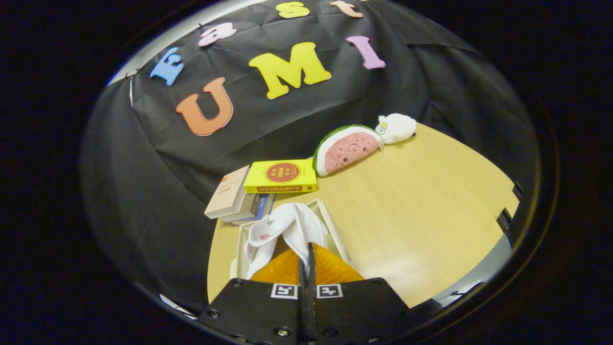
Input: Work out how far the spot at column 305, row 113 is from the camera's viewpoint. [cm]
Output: 73.5 centimeters
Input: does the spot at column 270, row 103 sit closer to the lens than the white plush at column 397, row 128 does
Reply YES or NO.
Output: NO
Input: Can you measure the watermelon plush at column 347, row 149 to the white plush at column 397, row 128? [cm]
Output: 25.1 centimeters
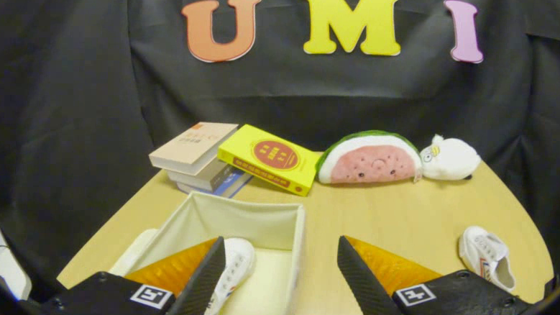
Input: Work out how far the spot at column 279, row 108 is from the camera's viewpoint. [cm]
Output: 84.9 centimeters
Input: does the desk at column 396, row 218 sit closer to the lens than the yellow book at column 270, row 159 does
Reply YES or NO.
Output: YES
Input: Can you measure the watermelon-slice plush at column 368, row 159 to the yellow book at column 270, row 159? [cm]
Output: 25.7 centimeters
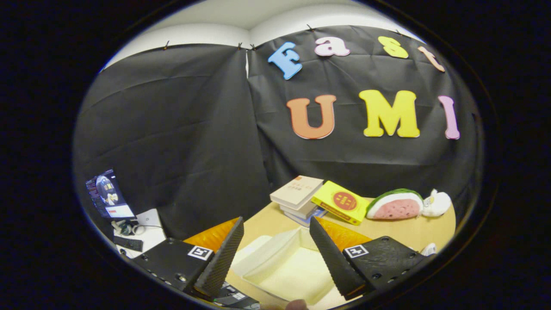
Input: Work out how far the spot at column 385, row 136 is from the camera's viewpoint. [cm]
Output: 61.4 centimeters
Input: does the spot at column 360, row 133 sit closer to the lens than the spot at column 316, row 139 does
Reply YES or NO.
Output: YES
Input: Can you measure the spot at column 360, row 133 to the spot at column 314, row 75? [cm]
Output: 51.9 centimeters
